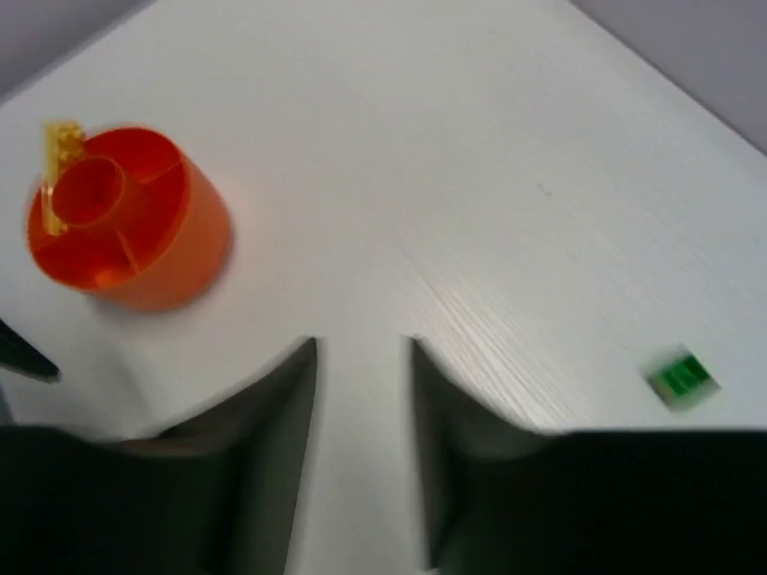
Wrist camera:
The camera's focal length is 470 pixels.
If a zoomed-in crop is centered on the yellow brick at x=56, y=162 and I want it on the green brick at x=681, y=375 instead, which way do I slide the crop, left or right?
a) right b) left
a)
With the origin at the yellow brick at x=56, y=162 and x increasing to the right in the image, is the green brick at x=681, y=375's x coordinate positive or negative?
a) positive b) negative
a)
